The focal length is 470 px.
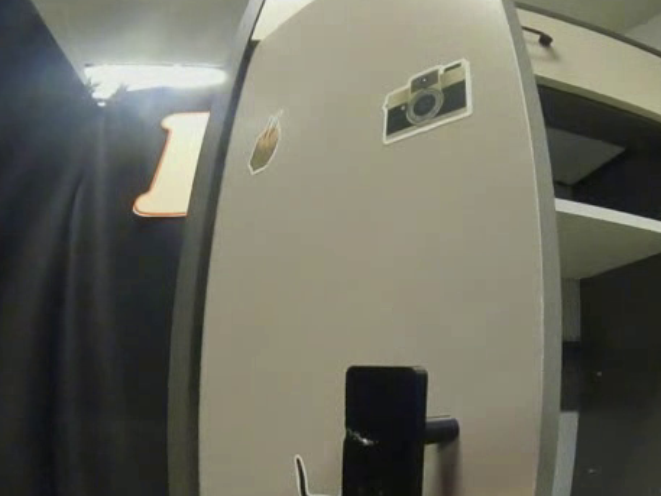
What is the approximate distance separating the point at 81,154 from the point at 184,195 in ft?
0.326

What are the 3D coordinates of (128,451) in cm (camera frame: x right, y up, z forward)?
(-13.1, -13.6, 24.3)

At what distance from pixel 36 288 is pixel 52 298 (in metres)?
0.014

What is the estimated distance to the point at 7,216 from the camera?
248mm

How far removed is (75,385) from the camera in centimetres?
25.2

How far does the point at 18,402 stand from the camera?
22.5cm

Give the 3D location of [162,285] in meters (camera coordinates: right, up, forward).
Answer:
(-0.108, -0.024, 0.283)

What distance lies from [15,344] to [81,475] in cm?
10.2

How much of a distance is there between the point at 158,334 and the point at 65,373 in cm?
7.0

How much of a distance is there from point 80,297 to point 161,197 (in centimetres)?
9.2

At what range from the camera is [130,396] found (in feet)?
0.842

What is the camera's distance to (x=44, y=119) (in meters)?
0.275

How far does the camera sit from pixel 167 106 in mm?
325

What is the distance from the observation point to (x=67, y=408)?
0.800ft

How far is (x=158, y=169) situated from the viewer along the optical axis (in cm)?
30.8

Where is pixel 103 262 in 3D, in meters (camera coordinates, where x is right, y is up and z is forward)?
(-0.152, -0.004, 0.285)

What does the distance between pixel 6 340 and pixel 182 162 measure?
0.176m

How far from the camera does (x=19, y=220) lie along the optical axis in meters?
0.256
